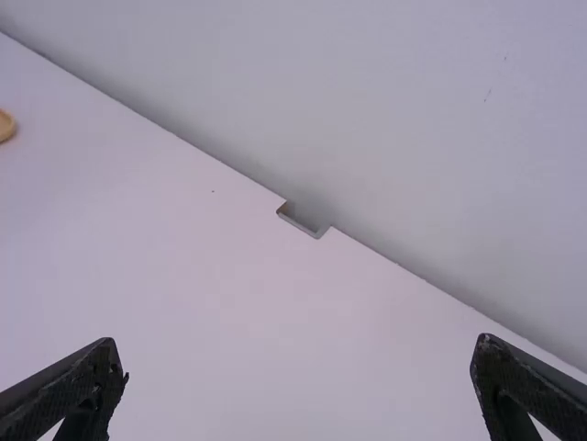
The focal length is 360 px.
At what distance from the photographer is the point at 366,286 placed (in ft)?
1.282

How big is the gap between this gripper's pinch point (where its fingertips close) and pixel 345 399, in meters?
0.241

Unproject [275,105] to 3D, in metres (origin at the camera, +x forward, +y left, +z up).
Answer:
(0.422, 0.022, 0.140)

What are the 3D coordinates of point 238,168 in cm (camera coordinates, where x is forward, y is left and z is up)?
(51.6, 8.1, 8.0)

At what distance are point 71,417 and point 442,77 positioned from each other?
0.336 m

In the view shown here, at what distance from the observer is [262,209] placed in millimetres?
445

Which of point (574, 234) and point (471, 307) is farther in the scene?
point (471, 307)

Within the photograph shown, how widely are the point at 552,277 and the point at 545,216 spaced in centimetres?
7.0

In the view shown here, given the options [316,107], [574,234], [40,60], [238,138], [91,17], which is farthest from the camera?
[40,60]

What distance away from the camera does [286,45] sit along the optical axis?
1.227 ft

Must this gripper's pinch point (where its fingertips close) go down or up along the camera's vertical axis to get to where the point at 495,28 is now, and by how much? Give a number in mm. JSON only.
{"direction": "up", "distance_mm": 184}

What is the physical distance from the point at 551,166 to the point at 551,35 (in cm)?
10.2

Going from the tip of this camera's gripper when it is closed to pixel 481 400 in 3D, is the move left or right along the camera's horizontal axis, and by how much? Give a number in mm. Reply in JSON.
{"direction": "right", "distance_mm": 47}

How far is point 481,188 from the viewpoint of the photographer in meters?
0.343

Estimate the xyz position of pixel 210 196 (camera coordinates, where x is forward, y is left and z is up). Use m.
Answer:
(0.444, 0.104, 0.035)

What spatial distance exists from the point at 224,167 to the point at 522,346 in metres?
0.407

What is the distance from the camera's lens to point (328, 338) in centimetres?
34.0

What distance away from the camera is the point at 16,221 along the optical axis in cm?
36.9

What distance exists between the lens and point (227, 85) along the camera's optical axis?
0.448m

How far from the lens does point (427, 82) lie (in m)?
0.318

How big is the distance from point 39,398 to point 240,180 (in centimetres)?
41.9

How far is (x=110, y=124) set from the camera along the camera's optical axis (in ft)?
1.668

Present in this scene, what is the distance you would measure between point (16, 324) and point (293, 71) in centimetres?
35.1

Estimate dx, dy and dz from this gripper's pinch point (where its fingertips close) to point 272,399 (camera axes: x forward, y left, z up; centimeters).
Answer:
(19.9, 1.9, -10.8)

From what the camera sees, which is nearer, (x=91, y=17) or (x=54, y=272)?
(x=54, y=272)

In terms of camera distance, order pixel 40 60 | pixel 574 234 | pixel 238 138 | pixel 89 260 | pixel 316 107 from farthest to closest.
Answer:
pixel 40 60 → pixel 238 138 → pixel 316 107 → pixel 89 260 → pixel 574 234

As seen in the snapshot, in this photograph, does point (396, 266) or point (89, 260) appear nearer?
point (89, 260)
